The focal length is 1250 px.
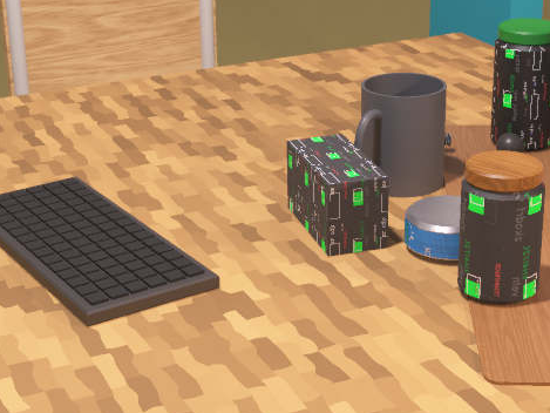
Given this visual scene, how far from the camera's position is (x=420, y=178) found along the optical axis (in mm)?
1302

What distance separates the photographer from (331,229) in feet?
3.826

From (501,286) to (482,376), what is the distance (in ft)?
0.375

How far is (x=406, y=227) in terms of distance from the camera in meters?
1.174

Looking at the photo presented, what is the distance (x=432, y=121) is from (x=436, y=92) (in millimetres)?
30

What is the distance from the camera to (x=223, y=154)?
1.440 meters

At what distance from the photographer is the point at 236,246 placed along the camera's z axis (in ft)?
3.939

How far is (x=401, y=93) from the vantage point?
135.3 centimetres

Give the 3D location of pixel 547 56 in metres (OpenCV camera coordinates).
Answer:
(0.298, -0.164, 1.374)

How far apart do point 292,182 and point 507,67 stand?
0.301 m

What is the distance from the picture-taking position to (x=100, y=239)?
3.872 ft

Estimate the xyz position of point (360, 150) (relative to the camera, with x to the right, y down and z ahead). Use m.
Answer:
(0.084, -0.055, 1.228)

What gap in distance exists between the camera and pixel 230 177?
1370 millimetres
